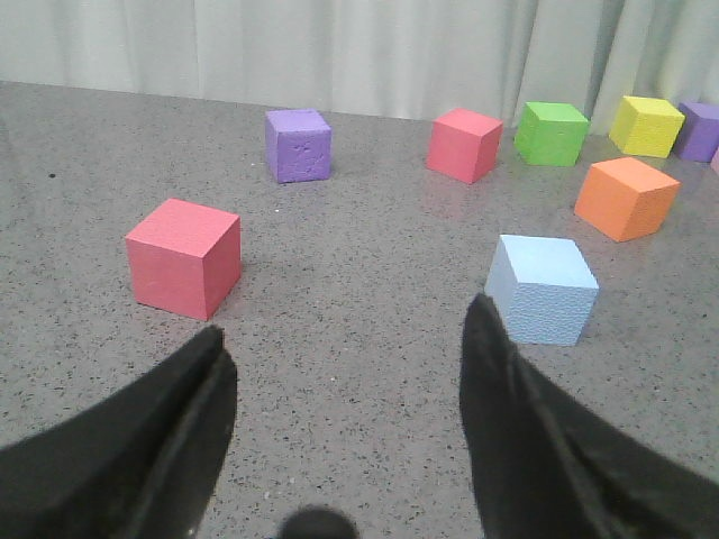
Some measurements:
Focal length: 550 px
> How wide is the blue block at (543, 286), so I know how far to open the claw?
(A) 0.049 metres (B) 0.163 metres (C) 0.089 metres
C
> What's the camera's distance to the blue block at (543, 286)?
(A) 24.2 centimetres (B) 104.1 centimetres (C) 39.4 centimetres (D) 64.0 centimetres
C
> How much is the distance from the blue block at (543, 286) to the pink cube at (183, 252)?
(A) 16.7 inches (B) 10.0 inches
B
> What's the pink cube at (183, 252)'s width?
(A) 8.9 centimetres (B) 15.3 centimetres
A
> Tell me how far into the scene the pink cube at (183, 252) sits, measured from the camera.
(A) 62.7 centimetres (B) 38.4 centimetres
B
